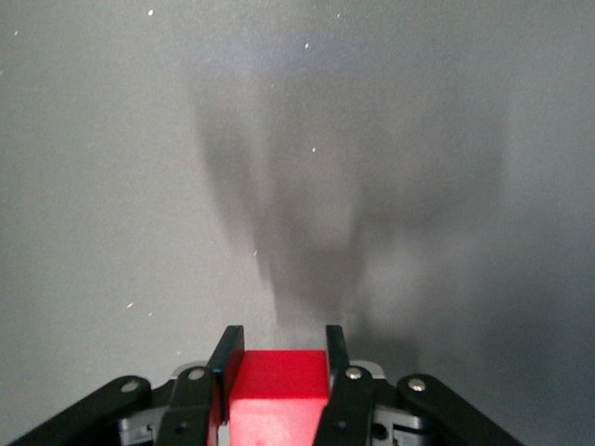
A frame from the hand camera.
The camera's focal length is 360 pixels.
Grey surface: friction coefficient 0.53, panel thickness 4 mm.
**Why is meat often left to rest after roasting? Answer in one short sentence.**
Resting helps the meat keep more of its juices when it is cut.

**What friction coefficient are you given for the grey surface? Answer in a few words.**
0.53

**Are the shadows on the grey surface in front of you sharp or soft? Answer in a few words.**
Soft, with blurred edges

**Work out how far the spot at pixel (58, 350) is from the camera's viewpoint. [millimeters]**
Maybe 210 mm.

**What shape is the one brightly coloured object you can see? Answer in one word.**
Cube

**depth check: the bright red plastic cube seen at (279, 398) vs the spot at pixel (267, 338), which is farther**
I'd go with the spot at pixel (267, 338).

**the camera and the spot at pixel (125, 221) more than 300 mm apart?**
no

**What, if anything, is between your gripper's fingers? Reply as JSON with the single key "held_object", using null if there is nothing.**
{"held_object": "red block"}

